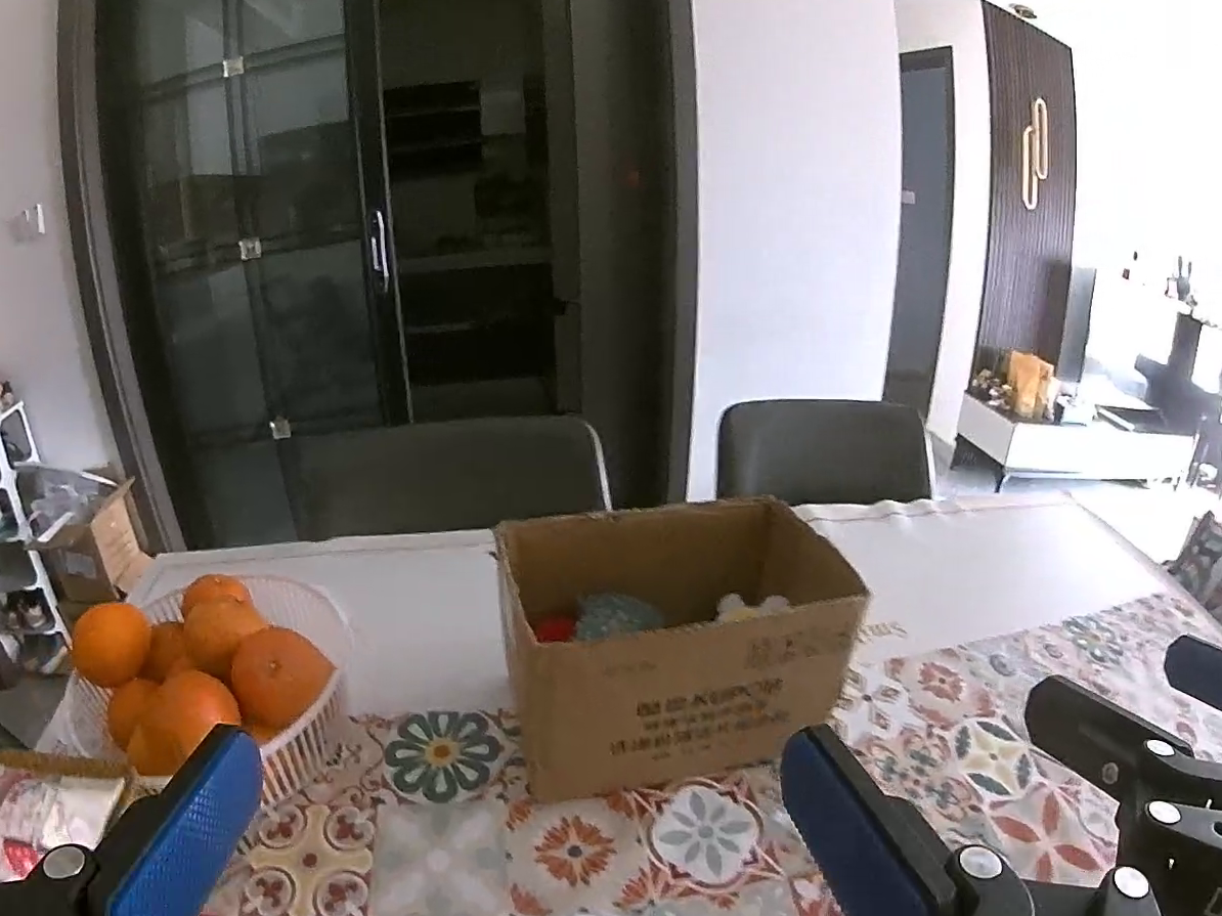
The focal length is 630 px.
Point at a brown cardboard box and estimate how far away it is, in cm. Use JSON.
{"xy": [683, 675], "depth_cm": 37.4}
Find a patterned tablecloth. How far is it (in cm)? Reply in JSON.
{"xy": [447, 880], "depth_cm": 38.0}
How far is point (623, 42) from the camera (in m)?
1.241
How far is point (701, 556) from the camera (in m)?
0.507
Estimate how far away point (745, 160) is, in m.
1.232
